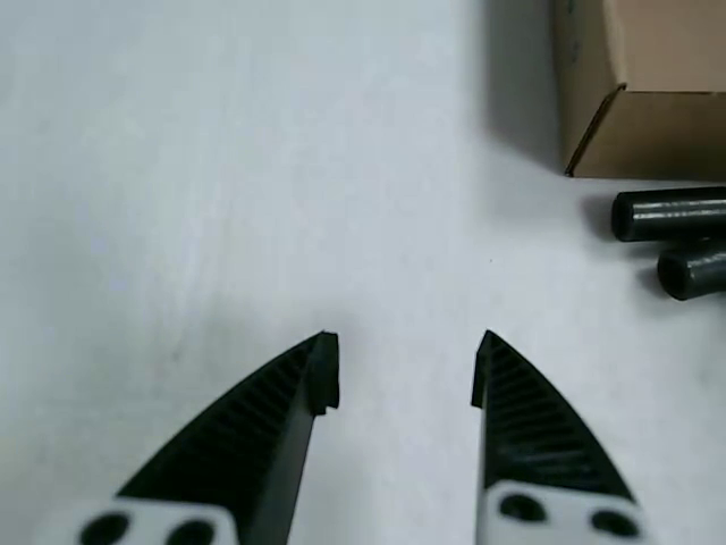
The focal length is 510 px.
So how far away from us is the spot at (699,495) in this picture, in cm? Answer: About 16.1 cm from the camera.
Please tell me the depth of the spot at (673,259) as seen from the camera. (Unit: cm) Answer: The camera is 17.8 cm from the spot at (673,259).
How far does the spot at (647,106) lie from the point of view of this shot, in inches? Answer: The spot at (647,106) sits about 6.4 in away.
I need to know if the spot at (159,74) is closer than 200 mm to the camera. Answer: No
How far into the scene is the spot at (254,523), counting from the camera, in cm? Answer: That's 7.6 cm.
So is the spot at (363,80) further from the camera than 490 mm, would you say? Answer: No
